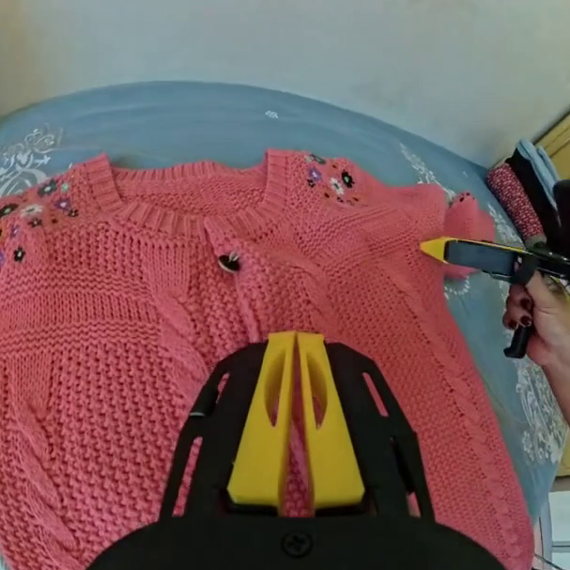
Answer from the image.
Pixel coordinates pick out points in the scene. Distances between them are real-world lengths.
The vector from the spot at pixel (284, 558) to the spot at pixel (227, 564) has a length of 1.2 cm.
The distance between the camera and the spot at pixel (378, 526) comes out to 3.8 cm.
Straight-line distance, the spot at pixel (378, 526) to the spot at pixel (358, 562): 1.0 cm.
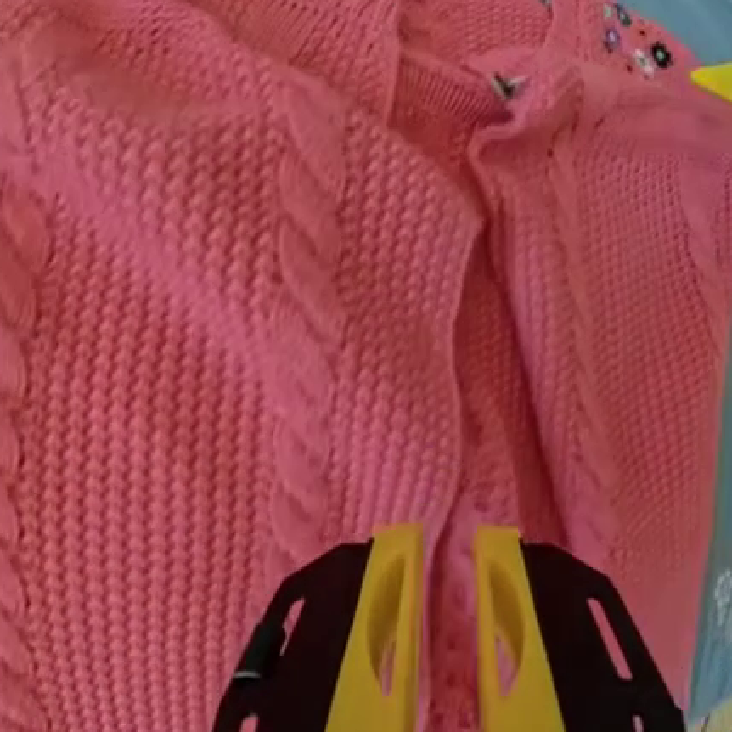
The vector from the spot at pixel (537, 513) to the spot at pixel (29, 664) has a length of 24.5 cm.
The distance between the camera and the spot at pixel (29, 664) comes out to 13.6 cm.
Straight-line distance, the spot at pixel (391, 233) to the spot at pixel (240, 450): 10.2 cm.
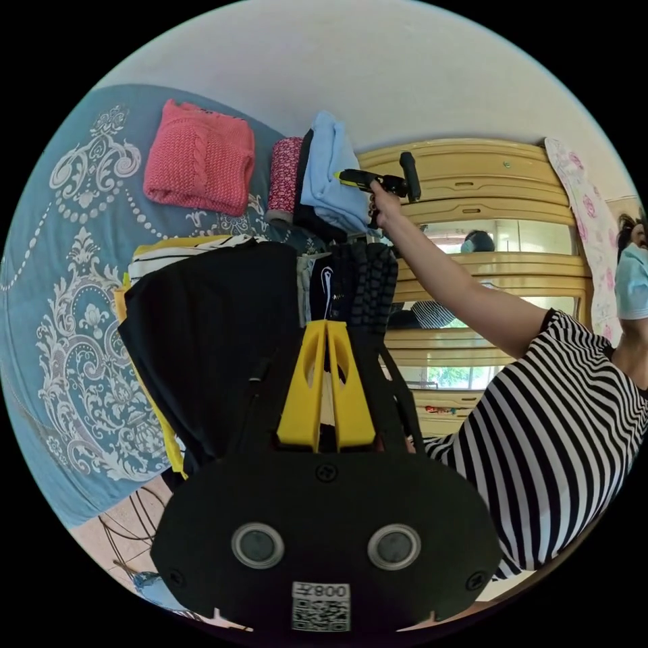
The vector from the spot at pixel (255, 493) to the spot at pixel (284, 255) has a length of 36.3 cm.
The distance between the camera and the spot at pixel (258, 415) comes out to 6.8 cm.
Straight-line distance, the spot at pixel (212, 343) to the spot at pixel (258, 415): 20.6 cm.
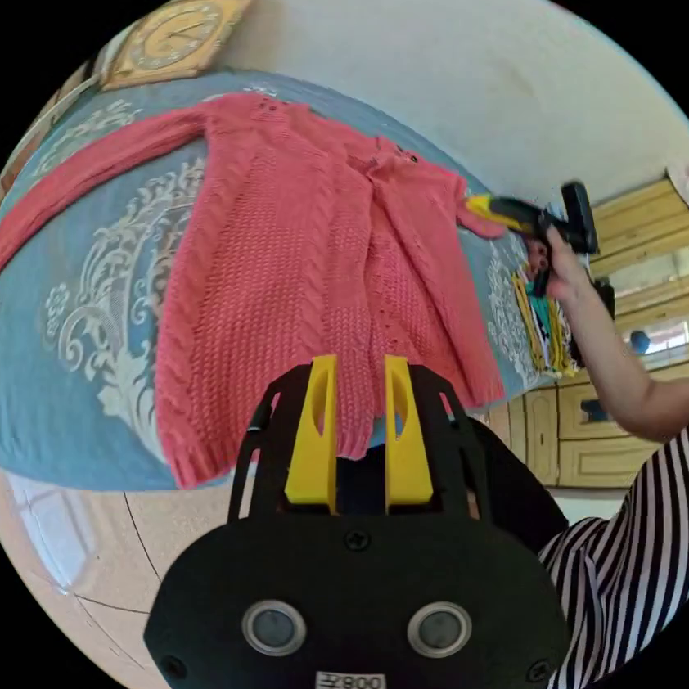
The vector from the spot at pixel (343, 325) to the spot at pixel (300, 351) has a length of 5.6 cm.
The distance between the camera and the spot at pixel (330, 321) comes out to 23.9 cm.
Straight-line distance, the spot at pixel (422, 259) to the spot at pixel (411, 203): 14.0 cm.
